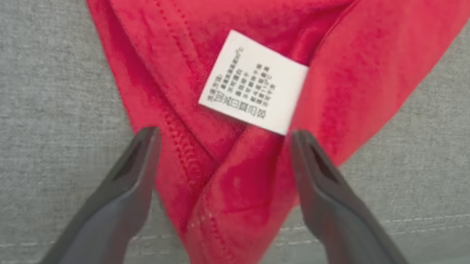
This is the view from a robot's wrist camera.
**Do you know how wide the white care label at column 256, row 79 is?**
Approx. 3.0 centimeters.

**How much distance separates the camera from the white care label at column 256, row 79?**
Approx. 10.9 centimeters.

